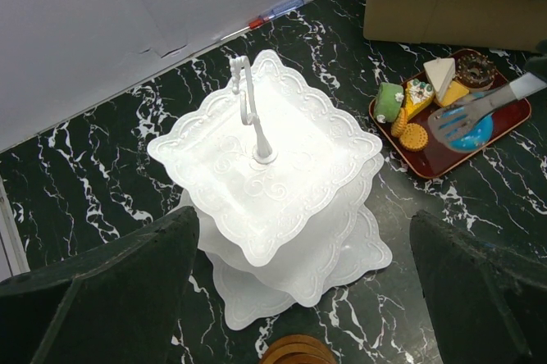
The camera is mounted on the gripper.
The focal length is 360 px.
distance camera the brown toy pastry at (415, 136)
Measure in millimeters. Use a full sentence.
From the look of it, the brown toy pastry at (415, 136) is 574 mm from the camera.
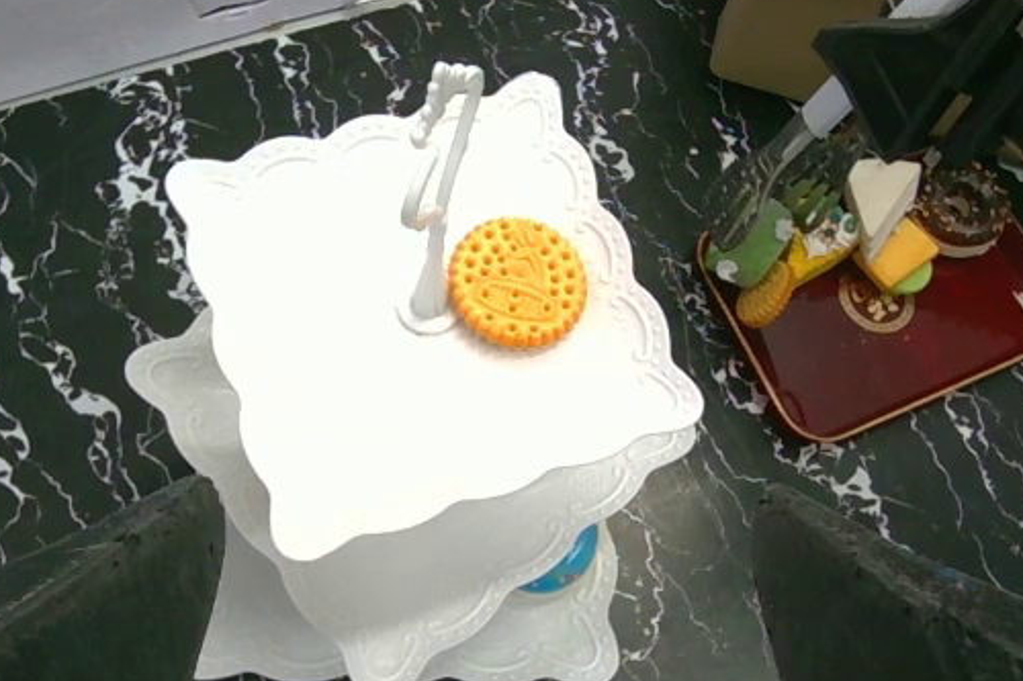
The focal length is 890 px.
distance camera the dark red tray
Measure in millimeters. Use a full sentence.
From the look of it, the dark red tray is 600 mm from the camera.
